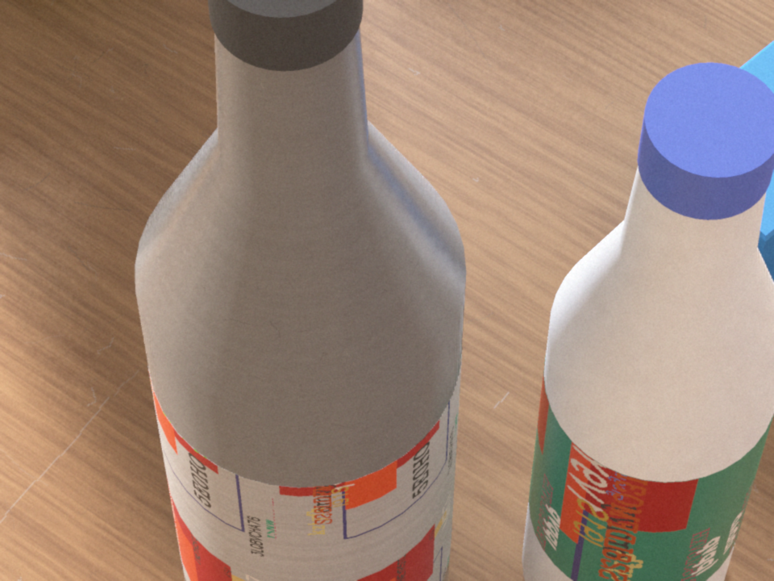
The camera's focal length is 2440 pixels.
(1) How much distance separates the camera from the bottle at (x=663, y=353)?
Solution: Its depth is about 574 mm.
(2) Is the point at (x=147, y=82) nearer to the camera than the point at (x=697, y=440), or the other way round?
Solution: The point at (x=697, y=440), I think.
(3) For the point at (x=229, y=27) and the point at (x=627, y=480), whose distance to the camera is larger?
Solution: The point at (x=627, y=480), by depth.
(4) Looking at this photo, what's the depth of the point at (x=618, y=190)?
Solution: Roughly 792 mm from the viewpoint.
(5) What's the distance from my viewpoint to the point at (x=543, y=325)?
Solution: Depth: 766 mm.
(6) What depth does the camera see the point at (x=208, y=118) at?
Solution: Roughly 806 mm from the viewpoint.
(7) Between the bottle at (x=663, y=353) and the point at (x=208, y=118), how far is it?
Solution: Straight line: 273 mm.
